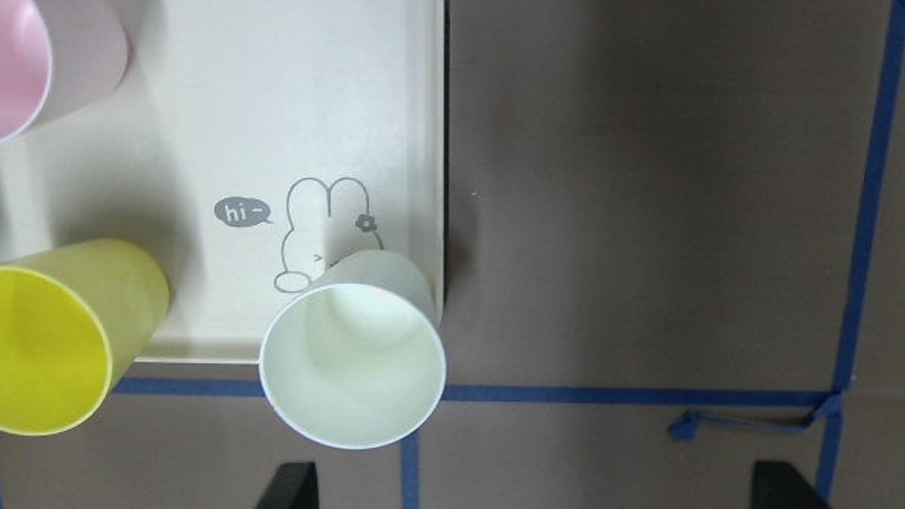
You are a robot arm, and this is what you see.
**Quick one, camera's view: which side of the white cup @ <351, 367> is farther from the gripper, right or left?**
left

**For a narrow frame that holds only half the photo, left or right, which half should go in so the tray @ <265, 144> is excluded?**
right

